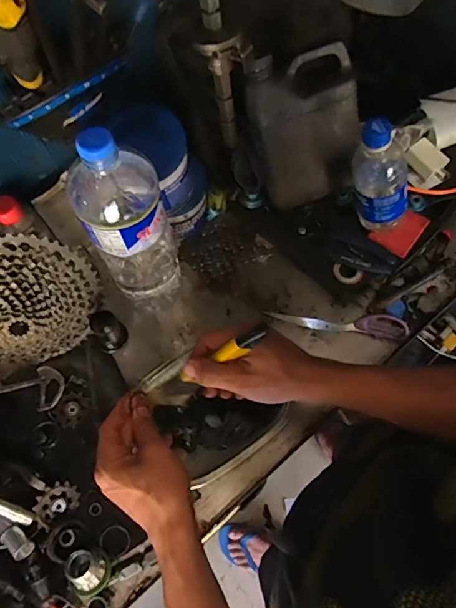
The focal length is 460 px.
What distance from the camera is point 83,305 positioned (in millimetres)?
589

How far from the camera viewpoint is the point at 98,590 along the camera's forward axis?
512 millimetres

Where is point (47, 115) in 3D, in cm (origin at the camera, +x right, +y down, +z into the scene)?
(-17.2, -18.1, 43.6)

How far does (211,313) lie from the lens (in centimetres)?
65.7

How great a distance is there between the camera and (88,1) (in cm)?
25.0

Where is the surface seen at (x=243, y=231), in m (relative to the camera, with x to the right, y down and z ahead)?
(0.024, -0.110, 0.686)

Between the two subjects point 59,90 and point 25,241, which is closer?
point 59,90

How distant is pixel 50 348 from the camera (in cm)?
61.6

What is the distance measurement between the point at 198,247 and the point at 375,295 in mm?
269

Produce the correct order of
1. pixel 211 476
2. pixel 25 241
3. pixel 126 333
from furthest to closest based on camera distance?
pixel 126 333 > pixel 211 476 > pixel 25 241

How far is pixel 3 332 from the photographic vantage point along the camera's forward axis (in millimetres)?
529

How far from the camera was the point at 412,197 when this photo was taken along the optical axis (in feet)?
2.063

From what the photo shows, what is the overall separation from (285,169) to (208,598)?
479 mm

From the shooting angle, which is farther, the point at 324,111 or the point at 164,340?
the point at 164,340

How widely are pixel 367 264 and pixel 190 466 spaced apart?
34.8 cm

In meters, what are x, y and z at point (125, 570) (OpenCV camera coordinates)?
(-0.117, 0.304, 0.526)

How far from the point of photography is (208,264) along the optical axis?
0.672 metres

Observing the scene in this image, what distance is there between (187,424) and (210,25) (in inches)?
18.17

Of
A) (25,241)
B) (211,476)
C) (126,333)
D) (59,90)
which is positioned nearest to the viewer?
(59,90)

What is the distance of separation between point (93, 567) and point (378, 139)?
0.565m

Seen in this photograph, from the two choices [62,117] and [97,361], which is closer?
[62,117]

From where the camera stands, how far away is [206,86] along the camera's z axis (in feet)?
1.759

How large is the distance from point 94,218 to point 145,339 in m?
0.253
